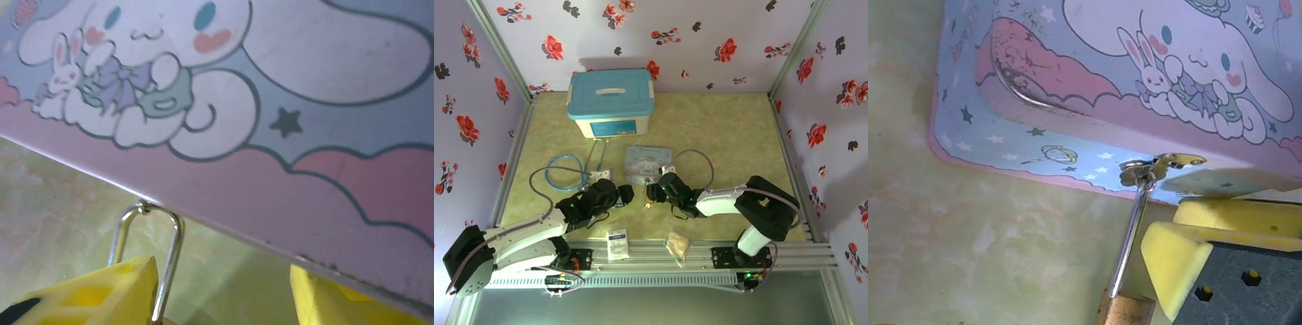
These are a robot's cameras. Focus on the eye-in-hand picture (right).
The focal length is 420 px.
### sideways move needed to align with the brass padlock near (1123, 320), in cm? Tell me briefly.
Should be 4.0 centimetres right.

### Before approaching the pale blue cartoon tin near (1135, 55), how far must I move horizontally and vertically to be lined up, in cm? Tell me briefly.
That's 3.5 centimetres right and 4.3 centimetres up.

### Moving forward 15 centimetres along where it's aimed, does the hand stay short of the brass padlock near (1123, 320)? (Y/N)
N.

### What's the approach-axis offset to the pale blue cartoon tin near (1135, 55) from the fingertips, in cm? Tell me briefly.
8.4 centimetres along the approach axis.

